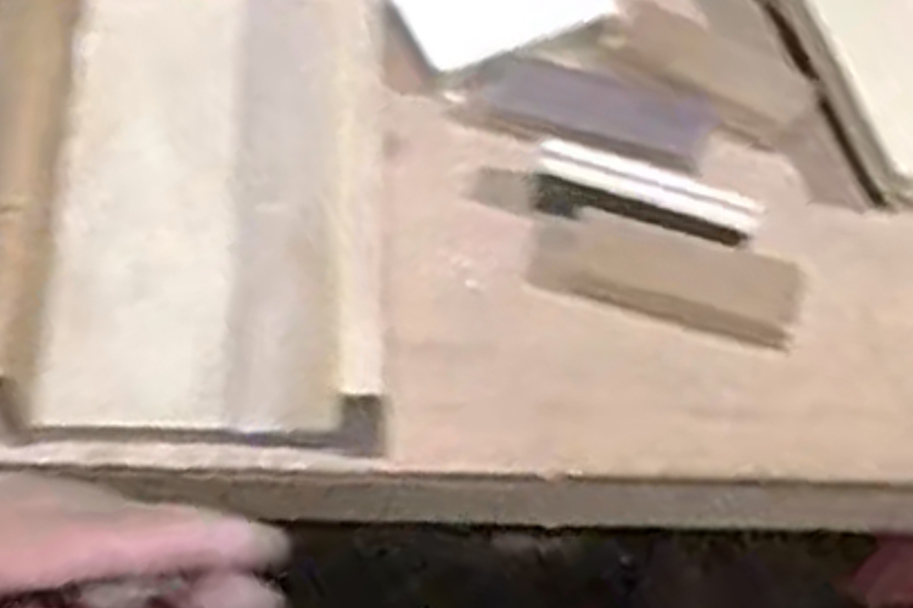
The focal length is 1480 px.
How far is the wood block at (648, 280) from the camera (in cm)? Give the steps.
Edges: (533, 240), (799, 309)
Actual span ≈ 9.8 cm
Apparent span = √((799 − 533)² + (309 − 240)²) = 275 px
Depth = focal length × actual span / apparent span = 1480 × 9.8 / 275 = 52.7 cm
